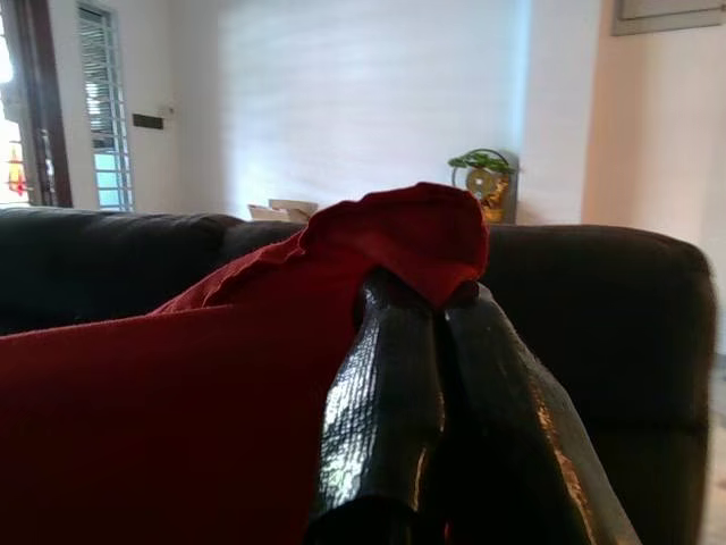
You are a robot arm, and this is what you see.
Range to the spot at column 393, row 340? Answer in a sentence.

The spot at column 393, row 340 is at a depth of 6.4 cm.

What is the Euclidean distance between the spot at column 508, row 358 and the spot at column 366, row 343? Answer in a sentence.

The estimated distance from the spot at column 366, row 343 to the spot at column 508, row 358 is 2.0 cm.

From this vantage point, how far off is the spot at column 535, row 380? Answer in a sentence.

The distance from the camera to the spot at column 535, row 380 is 6.1 cm.

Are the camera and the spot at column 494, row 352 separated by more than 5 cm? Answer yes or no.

yes

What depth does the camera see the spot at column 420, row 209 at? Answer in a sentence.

The z-distance from the camera to the spot at column 420, row 209 is 9.5 cm.

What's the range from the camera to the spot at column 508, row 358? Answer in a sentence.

The camera sees the spot at column 508, row 358 at a depth of 6.3 cm.

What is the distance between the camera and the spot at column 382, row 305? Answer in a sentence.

From where the picture was taken, the spot at column 382, row 305 is about 7.2 cm away.

